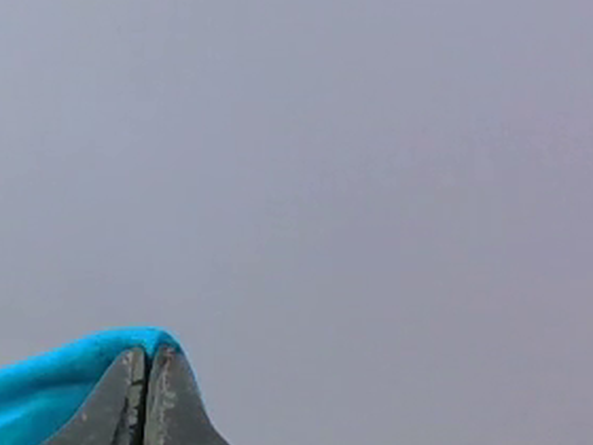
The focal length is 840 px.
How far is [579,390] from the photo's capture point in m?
0.827

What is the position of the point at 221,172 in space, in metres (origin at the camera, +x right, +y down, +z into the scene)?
(-0.070, -0.045, 0.761)

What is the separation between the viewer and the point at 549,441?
85.1 centimetres

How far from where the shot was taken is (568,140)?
28.91 inches

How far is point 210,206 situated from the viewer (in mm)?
775

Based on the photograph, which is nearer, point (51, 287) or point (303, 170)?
point (303, 170)

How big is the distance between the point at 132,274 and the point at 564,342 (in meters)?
0.413

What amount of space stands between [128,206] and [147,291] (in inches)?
3.60

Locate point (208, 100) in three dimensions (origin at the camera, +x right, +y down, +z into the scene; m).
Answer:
(-0.078, -0.106, 0.734)

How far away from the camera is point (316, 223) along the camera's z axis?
776mm

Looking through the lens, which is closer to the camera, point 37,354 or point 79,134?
point 79,134

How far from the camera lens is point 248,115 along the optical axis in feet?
2.422

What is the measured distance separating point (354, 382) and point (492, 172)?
24.7 centimetres

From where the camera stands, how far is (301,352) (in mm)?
832

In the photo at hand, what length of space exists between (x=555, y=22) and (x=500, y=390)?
34.9cm

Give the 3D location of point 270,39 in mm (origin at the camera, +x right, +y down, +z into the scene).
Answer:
(-24, -153, 711)

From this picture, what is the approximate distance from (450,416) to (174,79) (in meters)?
0.427

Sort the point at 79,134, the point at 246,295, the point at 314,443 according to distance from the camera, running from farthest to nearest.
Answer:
the point at 314,443
the point at 246,295
the point at 79,134

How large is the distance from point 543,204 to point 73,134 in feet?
1.385

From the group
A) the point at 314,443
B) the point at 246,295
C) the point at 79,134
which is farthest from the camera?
the point at 314,443

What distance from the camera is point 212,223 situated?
30.79 inches

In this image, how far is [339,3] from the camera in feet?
2.285
